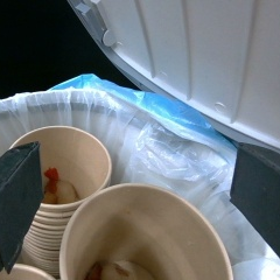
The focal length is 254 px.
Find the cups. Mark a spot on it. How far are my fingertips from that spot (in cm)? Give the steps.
Where the fingertips would meet: at (134, 154), depth ≈ 11.2 cm
Cups: at (142, 232), depth ≈ 15.3 cm
Ahead = object depth − fingertip depth = 15.3 − 11.2 = 4.1 cm
Right of the fingertips ≈ 0.8 cm
Down from the fingertips ≈ 5.0 cm
Straight-line distance = √(ahead² + right² + down²) = √(4.1² + 0.8² + 5.0²) = 6.5 cm
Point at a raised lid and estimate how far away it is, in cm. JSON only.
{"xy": [242, 64], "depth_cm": 11.2}
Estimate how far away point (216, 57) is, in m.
0.122
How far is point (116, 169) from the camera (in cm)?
22.1
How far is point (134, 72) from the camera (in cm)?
19.2
